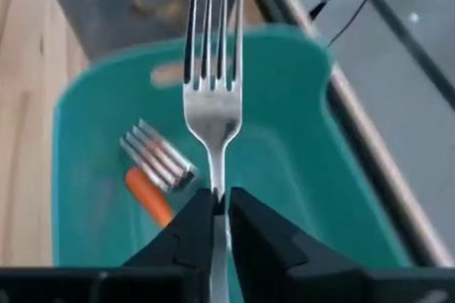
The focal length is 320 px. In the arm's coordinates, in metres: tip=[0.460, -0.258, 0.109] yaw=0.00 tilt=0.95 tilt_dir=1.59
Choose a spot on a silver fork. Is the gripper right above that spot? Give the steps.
Silver fork: pixel (214, 112)
Going straight down, the gripper lands at: (212, 267)
Gap right in the image ≈ -0.003 m
Gap up in the image ≈ 0.028 m
Image right, in the arm's axes = (cos(yaw), sin(yaw)) = (cos(0.00), sin(0.00)) = (1.000, 0.000)
Image up, in the arm's axes = (-sin(yaw), cos(yaw)) = (0.000, 1.000)
Move = gap right × image right + gap up × image up = -0.003 × (1.000, 0.000) + 0.028 × (0.000, 1.000) = (-0.003, 0.028) m
Target = tip + move = (0.460, -0.258) + (-0.003, 0.028) = (0.457, -0.230) m
Distance to move = √((-0.003)² + 0.028²) = 0.028 m
Lined up (within 0.02 m)? 0.028 ≥ 0.02, so no
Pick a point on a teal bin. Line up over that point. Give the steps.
Teal bin: pixel (295, 163)
Going straight down, the gripper lands at: (212, 267)
Gap right in the image ≈ 0.057 m
Gap up in the image ≈ 0.063 m
Image right, in the arm's axes = (cos(yaw), sin(yaw)) = (cos(0.00), sin(0.00)) = (1.000, 0.000)
Image up, in the arm's axes = (-sin(yaw), cos(yaw)) = (0.000, 1.000)
Move = gap right × image right + gap up × image up = 0.057 × (1.000, 0.000) + 0.063 × (0.000, 1.000) = (0.057, 0.063) m
Target = tip + move = (0.460, -0.258) + (0.057, 0.063) = (0.517, -0.195) m
Distance to move = √(0.057² + 0.063²) = 0.085 m
Lined up before moving (within 0.02 m)? 0.085 ≥ 0.02, so no
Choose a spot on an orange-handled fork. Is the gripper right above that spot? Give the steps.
Orange-handled fork: pixel (151, 179)
Going straight down, the gripper lands at: (212, 267)
Gap right in the image ≈ -0.039 m
Gap up in the image ≈ 0.053 m
Image right, in the arm's axes = (cos(yaw), sin(yaw)) = (cos(0.00), sin(0.00)) = (1.000, 0.000)
Image up, in the arm's axes = (-sin(yaw), cos(yaw)) = (0.000, 1.000)
Move = gap right × image right + gap up × image up = -0.039 × (1.000, 0.000) + 0.053 × (0.000, 1.000) = (-0.039, 0.053) m
Target = tip + move = (0.460, -0.258) + (-0.039, 0.053) = (0.421, -0.205) m
Distance to move = √((-0.039)² + 0.053²) = 0.066 m
Lined up (within 0.02 m)? 0.066 ≥ 0.02, so no
